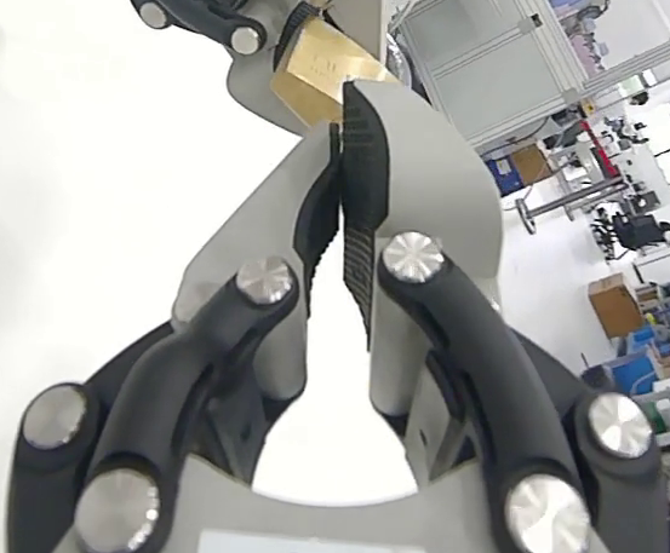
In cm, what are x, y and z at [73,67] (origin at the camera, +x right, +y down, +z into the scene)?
(-15.4, -12.1, 32.4)

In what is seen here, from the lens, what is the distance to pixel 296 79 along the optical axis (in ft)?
0.454

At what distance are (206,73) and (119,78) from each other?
9.9cm

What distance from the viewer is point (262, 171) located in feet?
1.537

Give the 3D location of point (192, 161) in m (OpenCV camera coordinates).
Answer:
(-0.095, -0.078, 0.396)

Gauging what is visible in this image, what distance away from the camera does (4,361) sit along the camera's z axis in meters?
0.255

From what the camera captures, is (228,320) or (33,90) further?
(33,90)

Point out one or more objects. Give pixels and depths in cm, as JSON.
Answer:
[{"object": "lock", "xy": [320, 76], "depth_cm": 14.0}]

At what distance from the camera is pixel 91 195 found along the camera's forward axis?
1.033 ft

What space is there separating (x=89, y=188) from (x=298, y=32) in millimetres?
213

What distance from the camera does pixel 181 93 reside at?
0.406 m

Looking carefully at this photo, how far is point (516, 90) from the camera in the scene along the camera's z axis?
3057mm

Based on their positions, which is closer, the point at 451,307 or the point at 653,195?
the point at 451,307

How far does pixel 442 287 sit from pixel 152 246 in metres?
0.284

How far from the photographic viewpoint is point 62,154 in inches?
11.99

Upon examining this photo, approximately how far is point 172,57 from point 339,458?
0.310m

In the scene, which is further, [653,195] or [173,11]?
[653,195]

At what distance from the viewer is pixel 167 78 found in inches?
15.62
